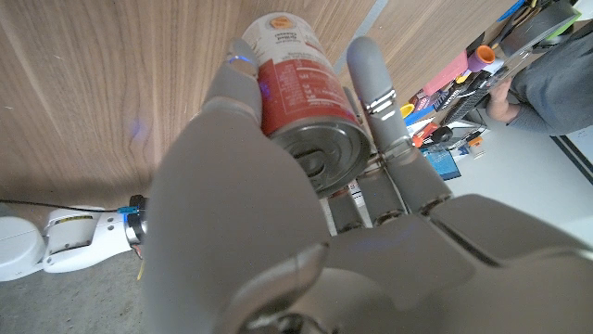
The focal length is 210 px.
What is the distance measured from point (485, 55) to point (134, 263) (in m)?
1.267

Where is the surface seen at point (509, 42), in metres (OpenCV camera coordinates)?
(0.629, -0.369, 0.611)

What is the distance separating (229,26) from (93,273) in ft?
2.556

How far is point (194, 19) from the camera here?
0.716ft

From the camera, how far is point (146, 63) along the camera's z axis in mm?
240

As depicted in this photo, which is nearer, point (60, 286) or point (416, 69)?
point (416, 69)

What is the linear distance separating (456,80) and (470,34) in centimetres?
39.9

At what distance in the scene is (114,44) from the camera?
0.704ft

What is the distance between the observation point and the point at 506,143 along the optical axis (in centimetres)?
157.1

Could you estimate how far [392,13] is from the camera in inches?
11.45

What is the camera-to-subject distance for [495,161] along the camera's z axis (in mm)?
1657

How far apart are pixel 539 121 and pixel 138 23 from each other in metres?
1.678

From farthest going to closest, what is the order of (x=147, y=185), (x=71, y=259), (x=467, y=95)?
1. (x=467, y=95)
2. (x=147, y=185)
3. (x=71, y=259)

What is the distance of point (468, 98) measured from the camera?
857 millimetres

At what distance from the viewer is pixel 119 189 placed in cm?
42.5

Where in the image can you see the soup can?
[301,102]

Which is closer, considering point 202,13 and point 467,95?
point 202,13

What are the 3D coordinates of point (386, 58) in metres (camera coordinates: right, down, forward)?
(0.158, -0.192, 0.362)
